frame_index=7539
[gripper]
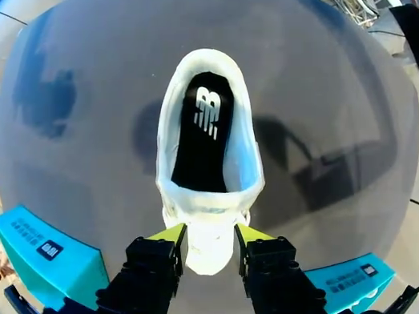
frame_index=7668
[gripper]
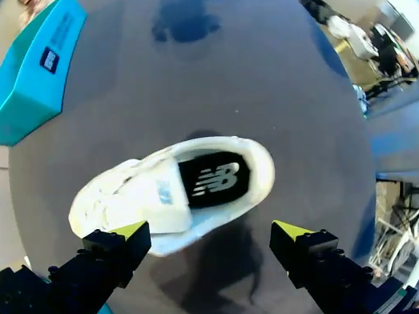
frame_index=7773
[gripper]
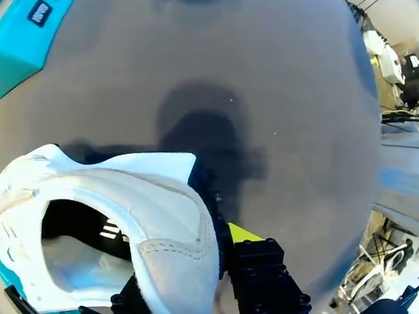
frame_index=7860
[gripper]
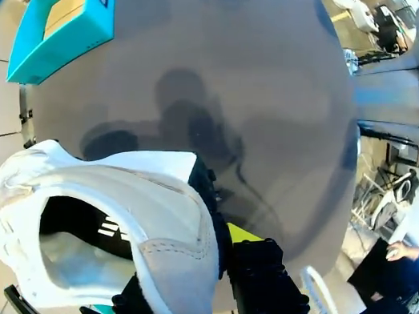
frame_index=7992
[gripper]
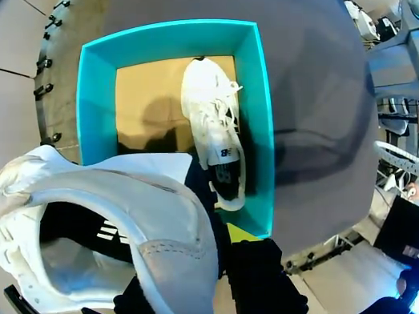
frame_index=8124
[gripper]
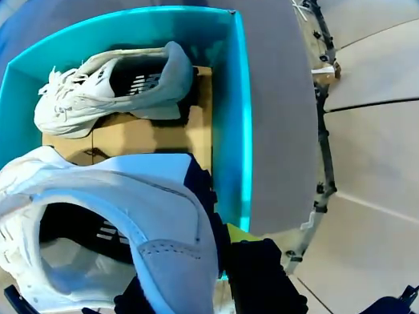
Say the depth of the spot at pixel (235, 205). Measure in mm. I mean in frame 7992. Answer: roughly 268 mm
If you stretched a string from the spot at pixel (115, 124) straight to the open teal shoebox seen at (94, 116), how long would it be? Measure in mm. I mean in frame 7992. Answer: roughly 85 mm
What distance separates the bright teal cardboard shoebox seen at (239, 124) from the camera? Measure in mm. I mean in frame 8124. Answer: roughly 153 mm
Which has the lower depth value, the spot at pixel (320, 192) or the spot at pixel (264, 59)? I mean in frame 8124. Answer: the spot at pixel (264, 59)
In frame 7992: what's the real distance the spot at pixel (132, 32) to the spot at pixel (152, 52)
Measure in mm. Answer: roughly 88 mm
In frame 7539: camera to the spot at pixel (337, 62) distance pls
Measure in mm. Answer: roughly 221 mm
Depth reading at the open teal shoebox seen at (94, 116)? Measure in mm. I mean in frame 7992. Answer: roughly 242 mm
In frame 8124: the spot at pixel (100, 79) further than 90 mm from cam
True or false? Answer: true
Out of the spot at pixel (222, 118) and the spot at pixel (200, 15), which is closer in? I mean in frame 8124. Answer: the spot at pixel (200, 15)
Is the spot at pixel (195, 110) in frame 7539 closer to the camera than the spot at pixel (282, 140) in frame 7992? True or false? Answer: true
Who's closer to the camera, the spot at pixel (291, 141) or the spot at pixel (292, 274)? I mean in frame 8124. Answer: the spot at pixel (291, 141)
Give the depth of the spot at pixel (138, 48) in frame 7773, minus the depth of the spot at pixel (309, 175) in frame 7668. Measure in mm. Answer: -70 mm
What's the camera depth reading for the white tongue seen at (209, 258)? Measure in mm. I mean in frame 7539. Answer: roughly 180 mm
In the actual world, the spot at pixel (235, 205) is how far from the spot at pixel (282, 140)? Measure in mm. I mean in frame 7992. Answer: roughly 220 mm
